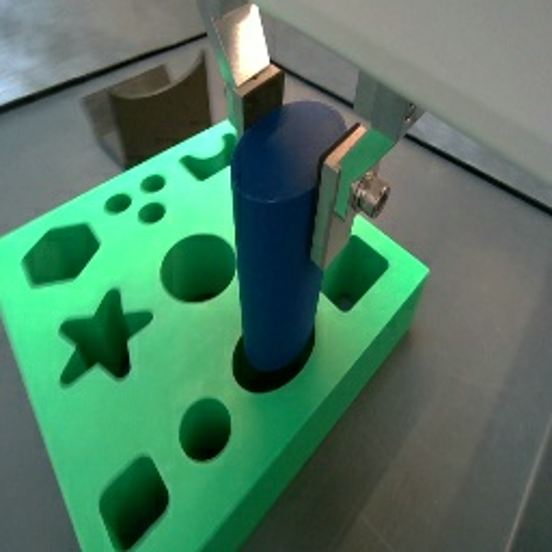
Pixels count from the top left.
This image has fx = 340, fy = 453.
<question>Ranking point [158, 24] and point [111, 143] by distance from the camera, which comes out farther? Use a full sentence.</question>
<answer>Checking point [158, 24] against point [111, 143], the farther from the camera turns out to be point [158, 24].</answer>
<question>What distance is point [421, 430] from the camera at? Use a full sentence.</question>
<answer>From the viewpoint of this photo, point [421, 430] is 0.22 m away.</answer>
<question>Estimate the camera's range to point [497, 218]. Use a full sentence.</question>
<answer>In camera coordinates, point [497, 218] has a depth of 0.34 m.</answer>
<question>Determine whether point [305, 141] is located at a distance greater than 0.069 m from the camera. True or false?</question>
<answer>True</answer>
<question>Point [365, 195] vs point [115, 35], which is nearer the lens? Use a full sentence.</question>
<answer>Looking at point [365, 195] and point [115, 35], what sits nearer the lens is point [365, 195].</answer>
